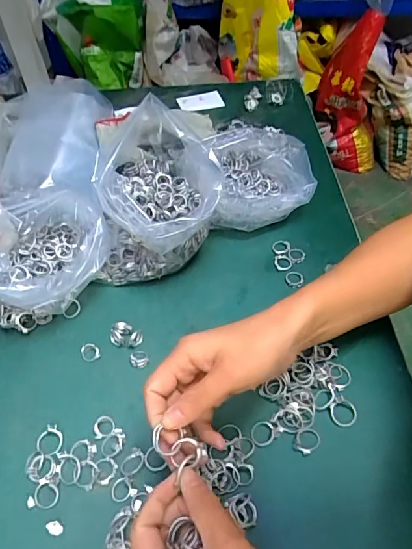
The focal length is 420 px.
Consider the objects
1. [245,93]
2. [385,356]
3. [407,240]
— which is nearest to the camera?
[407,240]

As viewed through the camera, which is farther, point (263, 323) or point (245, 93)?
point (245, 93)

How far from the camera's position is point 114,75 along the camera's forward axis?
5.227 ft

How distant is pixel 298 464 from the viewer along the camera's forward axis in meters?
0.350

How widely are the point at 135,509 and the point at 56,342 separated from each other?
7.33 inches

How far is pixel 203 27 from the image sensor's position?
64.30 inches

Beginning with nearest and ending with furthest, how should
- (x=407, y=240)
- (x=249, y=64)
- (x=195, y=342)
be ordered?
(x=195, y=342) < (x=407, y=240) < (x=249, y=64)

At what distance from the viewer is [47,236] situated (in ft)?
1.644

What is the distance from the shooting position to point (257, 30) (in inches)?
58.42

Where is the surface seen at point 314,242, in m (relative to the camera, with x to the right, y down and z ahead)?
(0.135, -0.039, 0.516)

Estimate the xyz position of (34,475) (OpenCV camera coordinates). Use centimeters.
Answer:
(-14.2, 16.7, 35.5)

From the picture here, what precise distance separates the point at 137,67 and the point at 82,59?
197 millimetres

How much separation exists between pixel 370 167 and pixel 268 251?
1505mm

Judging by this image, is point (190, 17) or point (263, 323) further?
point (190, 17)

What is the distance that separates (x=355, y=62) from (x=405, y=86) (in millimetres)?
257

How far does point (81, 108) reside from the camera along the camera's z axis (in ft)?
2.100

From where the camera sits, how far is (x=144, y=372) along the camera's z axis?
1.354 ft

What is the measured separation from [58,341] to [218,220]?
227 millimetres

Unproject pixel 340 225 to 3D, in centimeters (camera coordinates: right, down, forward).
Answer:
(17.4, -6.4, 53.8)

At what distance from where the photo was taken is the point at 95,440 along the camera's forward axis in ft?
1.222

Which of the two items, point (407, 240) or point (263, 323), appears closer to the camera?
point (263, 323)

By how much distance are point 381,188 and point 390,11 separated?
64.9 centimetres

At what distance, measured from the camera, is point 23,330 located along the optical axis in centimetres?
45.0
